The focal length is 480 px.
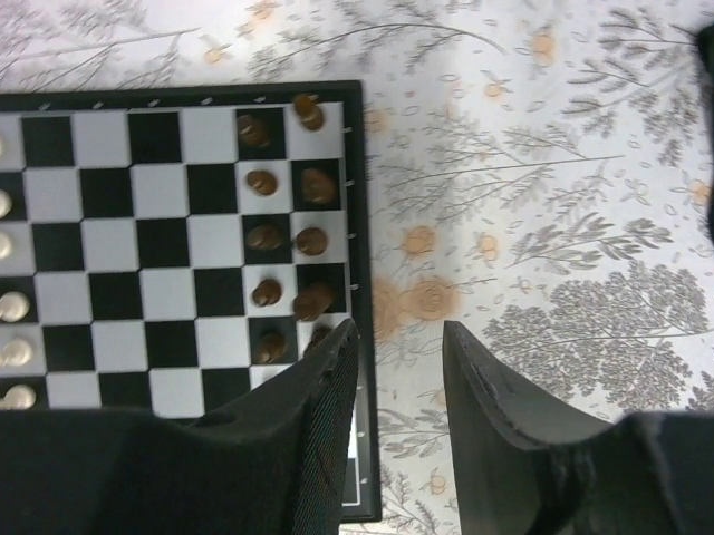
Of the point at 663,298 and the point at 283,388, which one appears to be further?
the point at 663,298

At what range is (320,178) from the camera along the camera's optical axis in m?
0.27

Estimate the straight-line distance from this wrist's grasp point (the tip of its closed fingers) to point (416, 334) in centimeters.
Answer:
17.0

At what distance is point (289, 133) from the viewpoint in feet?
0.96

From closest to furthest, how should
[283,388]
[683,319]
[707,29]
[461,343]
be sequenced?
[283,388], [461,343], [707,29], [683,319]

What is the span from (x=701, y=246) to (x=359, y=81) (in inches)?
9.61

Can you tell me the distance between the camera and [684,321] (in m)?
0.30

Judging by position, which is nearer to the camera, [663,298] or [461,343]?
[461,343]

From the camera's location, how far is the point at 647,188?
0.29m

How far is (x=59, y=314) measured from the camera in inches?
12.34

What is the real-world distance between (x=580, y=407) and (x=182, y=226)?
0.28 m

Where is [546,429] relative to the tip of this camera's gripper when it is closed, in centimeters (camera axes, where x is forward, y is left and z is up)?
(-8.2, -1.3, -0.3)

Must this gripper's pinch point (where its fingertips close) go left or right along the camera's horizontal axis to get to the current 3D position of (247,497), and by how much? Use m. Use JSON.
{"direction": "left", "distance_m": 0.026}

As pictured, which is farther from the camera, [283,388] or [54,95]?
[54,95]

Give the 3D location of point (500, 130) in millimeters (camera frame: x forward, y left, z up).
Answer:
(300, -91, 87)

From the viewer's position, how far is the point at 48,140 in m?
0.30

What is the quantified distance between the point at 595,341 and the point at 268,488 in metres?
0.30

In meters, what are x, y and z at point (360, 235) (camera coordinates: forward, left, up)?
(0.296, -0.003, 0.019)

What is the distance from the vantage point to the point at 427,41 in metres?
0.30

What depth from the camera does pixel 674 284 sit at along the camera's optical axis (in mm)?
299

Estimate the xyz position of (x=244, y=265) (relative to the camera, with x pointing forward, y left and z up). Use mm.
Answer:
(302, 67, 1)

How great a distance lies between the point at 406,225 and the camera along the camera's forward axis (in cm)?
30.9

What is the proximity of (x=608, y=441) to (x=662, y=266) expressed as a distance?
319 mm

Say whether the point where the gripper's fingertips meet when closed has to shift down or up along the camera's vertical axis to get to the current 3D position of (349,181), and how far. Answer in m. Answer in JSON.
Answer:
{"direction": "up", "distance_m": 0.072}

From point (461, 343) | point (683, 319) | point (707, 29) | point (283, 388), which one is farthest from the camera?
point (683, 319)

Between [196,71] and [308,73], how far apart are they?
6.9cm

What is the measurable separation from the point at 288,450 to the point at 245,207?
25.2cm
